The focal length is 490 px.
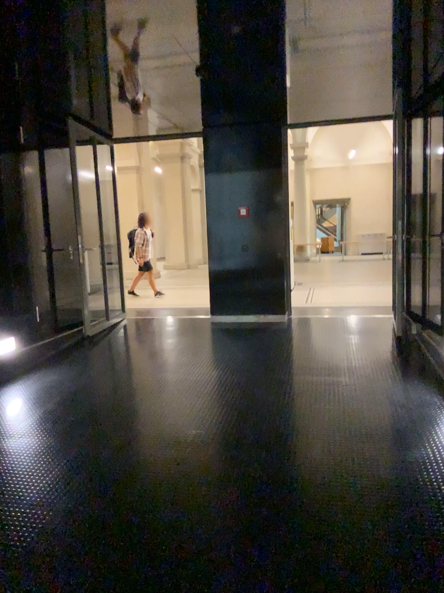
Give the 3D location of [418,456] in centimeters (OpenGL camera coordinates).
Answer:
(116, -95, -291)

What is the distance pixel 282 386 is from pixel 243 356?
2.88ft

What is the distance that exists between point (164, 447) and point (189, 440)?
0.59 feet

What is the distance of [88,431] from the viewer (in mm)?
3490

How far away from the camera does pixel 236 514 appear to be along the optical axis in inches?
97.0

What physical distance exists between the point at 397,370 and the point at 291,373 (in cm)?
92

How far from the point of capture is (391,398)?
3.74 meters

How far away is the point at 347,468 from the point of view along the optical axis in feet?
9.27

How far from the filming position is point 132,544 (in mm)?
2285

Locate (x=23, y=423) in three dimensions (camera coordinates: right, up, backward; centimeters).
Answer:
(-149, -96, -367)

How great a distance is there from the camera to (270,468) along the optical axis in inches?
113

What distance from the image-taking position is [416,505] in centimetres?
246

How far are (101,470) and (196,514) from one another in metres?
0.76

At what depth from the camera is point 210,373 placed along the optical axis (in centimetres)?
455

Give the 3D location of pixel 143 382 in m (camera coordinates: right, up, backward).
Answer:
(-0.72, -0.79, -4.43)

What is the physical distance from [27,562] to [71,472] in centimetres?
75

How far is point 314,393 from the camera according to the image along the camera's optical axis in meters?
3.93
